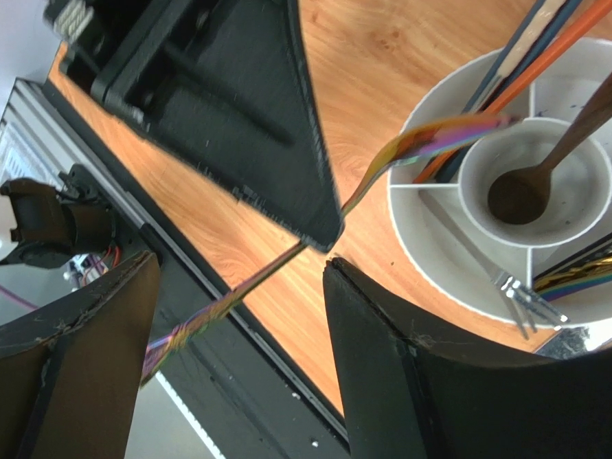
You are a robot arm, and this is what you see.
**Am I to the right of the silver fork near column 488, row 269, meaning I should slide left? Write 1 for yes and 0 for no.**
0

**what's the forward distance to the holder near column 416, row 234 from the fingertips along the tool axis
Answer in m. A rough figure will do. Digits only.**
0.08

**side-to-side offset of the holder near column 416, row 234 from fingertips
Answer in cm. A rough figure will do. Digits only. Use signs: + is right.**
11

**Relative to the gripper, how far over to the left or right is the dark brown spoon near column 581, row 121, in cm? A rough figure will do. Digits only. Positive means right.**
14

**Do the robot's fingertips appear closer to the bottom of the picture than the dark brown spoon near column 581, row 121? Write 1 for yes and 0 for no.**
1

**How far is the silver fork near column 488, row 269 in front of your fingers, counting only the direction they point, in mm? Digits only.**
54

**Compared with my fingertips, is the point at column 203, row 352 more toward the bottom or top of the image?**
bottom

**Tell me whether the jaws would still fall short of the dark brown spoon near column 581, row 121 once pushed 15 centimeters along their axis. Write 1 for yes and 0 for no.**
0

